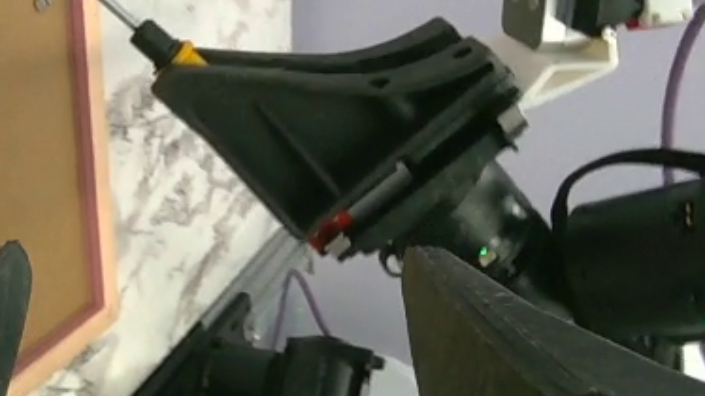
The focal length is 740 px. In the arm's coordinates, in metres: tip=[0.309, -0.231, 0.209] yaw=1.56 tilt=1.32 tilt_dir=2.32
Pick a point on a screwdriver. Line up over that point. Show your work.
Screwdriver: pixel (161, 49)
Where the gripper would land: left of the image
Error right in the image ~ 0.116 m
Error up in the image ~ 0.046 m
Image right, in the arm's axes = (cos(yaw), sin(yaw)) = (cos(1.56), sin(1.56)) = (0.011, 1.000)
Image up, in the arm's axes = (-sin(yaw), cos(yaw)) = (-1.000, 0.011)
Move = error right * image right + error up * image up = 0.116 * (0.011, 1.000) + 0.046 * (-1.000, 0.011) = (-0.045, 0.117) m
Goal = tip + move = (0.309, -0.231) + (-0.045, 0.117) = (0.264, -0.114) m
Length of the move = sqrt((-0.045)**2 + 0.117**2) = 0.125 m
Lined up already (within 0.02 m)? 0.125 >= 0.02, so no
